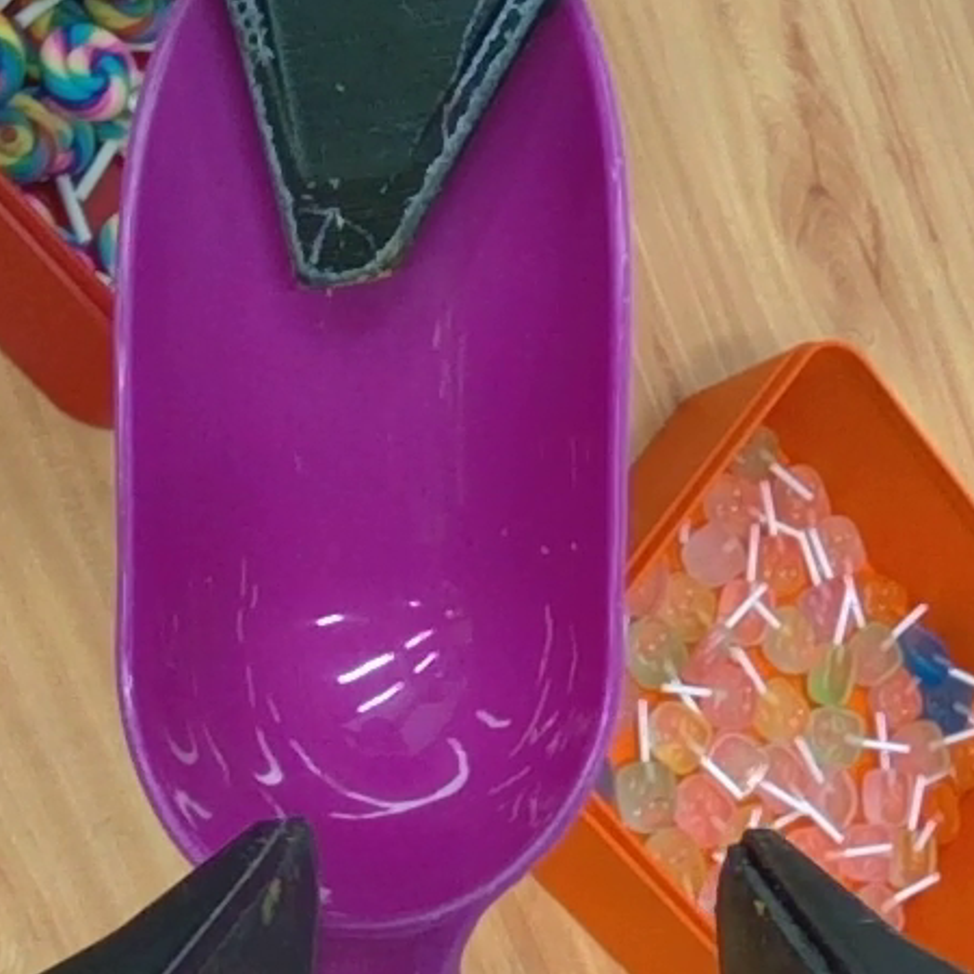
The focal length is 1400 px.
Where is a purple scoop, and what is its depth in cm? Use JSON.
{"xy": [371, 572], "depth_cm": 17.2}
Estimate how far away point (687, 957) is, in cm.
40.4
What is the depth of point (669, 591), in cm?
45.6
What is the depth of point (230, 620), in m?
0.17
